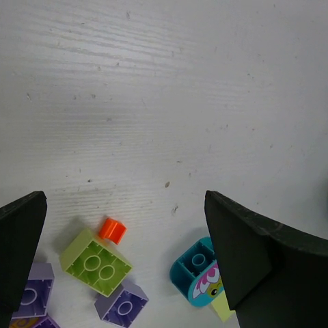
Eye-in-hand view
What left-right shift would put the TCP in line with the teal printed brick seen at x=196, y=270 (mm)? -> 65 millimeters to the right
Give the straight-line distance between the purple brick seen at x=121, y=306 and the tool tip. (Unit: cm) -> 12.7 centimeters
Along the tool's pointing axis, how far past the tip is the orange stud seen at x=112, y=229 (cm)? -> 1.7 centimeters
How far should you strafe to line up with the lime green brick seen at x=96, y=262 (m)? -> 0.022 meters to the left
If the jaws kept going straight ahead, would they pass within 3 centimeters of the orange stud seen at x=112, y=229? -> no
